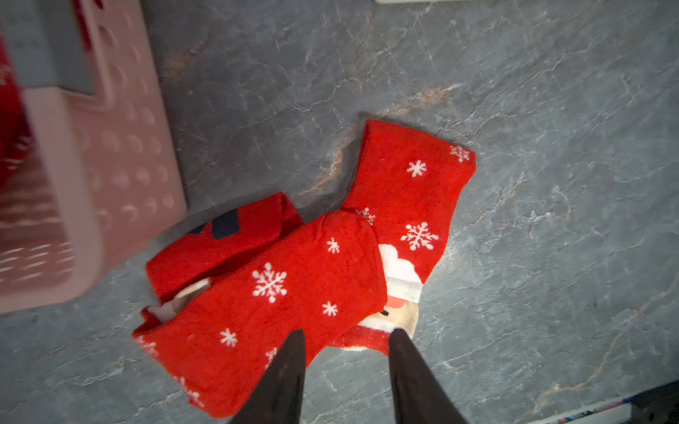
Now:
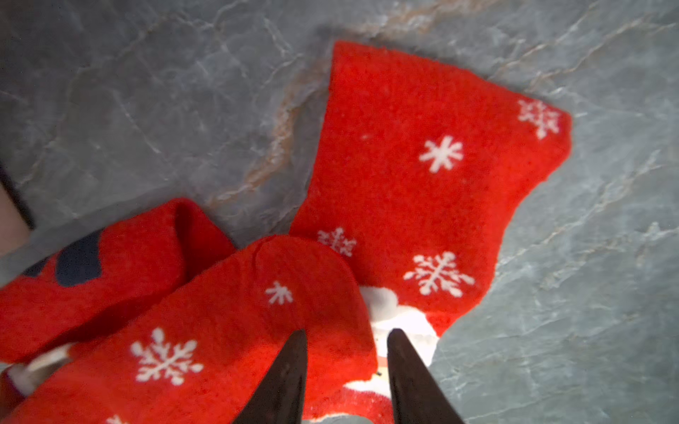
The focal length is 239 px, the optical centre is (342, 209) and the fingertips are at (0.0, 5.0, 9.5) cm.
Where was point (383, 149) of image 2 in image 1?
[390, 166]
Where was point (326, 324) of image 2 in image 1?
[359, 267]
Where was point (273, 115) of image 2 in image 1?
[333, 151]
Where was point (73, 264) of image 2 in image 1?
[222, 226]
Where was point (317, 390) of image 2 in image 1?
[350, 315]
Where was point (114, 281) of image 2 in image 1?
[243, 236]
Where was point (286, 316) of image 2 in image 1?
[336, 260]
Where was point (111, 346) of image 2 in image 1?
[241, 272]
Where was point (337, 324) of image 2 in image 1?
[365, 267]
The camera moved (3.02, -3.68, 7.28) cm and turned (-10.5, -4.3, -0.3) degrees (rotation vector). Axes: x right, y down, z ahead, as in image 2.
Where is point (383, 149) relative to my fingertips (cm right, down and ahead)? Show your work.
Match in image 1: (390, 166)
Lens distortion: small
Without the rotation = (390, 166) rotated by (10.5, 4.3, 0.3) degrees = (412, 118)
Disparity in y = 118 - 149 = -31 px
Pixels from centre = 118 - 209 = -91 px
Depth = (focal length * move down - pixels from centre * move ahead) / disparity = (239 * (-3.68) - (-91) * 7.28) / (-31) = (-879.52 - (-662.48)) / (-31) = -217.04 / (-31) = 7.0 cm
Right of the camera = (x - centre x) * depth / focal length = (383 - 342) * 7.0 / 239 = 1.2 cm
Down from the camera = (y - centre y) * depth / focal length = (149 - 209) * 7.0 / 239 = -1.8 cm
Offset = (right, down, depth) - fingertips = (1.2, -1.8, 7.0) - (0.0, 5.0, 9.5) = (1.2, -6.8, -2.5) cm
Is that point where the fingertips would close? no
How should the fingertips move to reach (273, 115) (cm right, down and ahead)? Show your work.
Match in image 1: (333, 151)
Lens distortion: small
Without the rotation = (333, 151) rotated by (10.5, 4.3, 0.3) degrees = (351, 102)
Disparity in x = 351 - 273 = 78 px
Pixels from centre = 351 - 342 = 9 px
Depth = (focal length * move right - pixels from centre * move ahead) / disparity = (239 * 3.02 - 9 * 7.28) / 78 = (721.78 - 65.52) / 78 = 656.26 / 78 = 8.4 cm
Right of the camera: about -2.4 cm
Down from the camera: about -3.1 cm
Offset = (right, down, depth) - fingertips = (-2.4, -3.1, 8.4) - (0.0, 5.0, 9.5) = (-2.4, -8.1, -1.1) cm
Is that point where the fingertips would close? no
